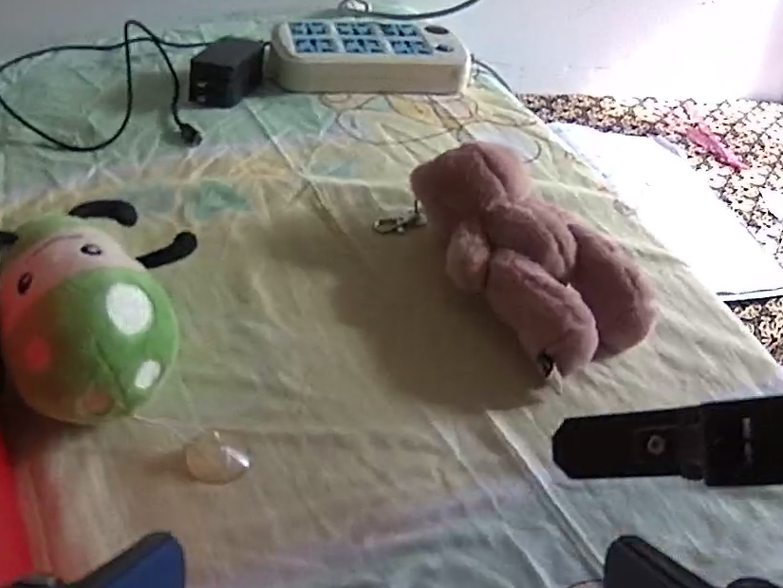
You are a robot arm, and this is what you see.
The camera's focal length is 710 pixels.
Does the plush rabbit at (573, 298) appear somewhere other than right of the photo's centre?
no
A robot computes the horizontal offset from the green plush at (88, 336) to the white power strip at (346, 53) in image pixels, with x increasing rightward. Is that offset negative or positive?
positive
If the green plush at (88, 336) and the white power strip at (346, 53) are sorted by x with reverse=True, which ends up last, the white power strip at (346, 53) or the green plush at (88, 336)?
the green plush
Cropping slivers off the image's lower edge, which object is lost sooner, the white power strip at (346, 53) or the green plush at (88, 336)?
the green plush
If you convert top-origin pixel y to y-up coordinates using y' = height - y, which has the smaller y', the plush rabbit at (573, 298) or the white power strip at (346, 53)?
the plush rabbit
